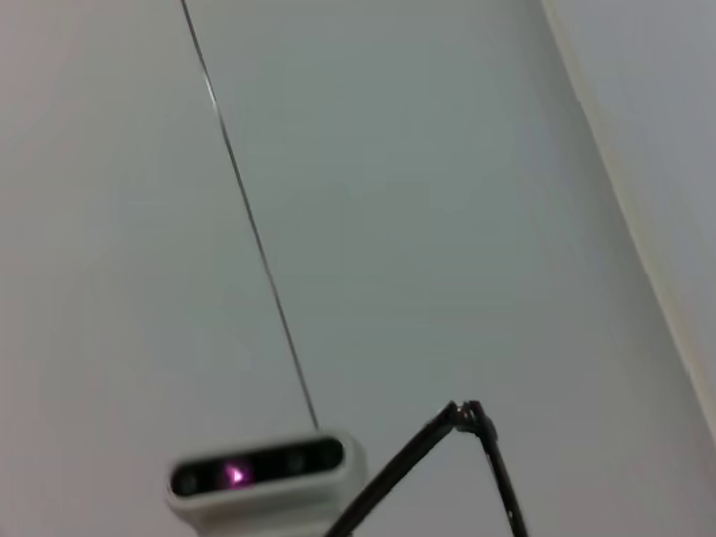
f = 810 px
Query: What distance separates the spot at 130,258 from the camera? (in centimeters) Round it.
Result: Approx. 74 centimeters.
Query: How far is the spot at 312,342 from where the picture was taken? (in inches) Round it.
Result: Approx. 30 inches.
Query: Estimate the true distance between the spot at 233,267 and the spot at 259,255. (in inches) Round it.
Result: Approx. 1 inch.
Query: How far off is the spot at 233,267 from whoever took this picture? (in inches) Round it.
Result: Approx. 30 inches.
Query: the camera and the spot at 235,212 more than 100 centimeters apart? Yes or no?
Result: No.
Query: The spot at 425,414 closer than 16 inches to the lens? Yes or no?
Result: No.
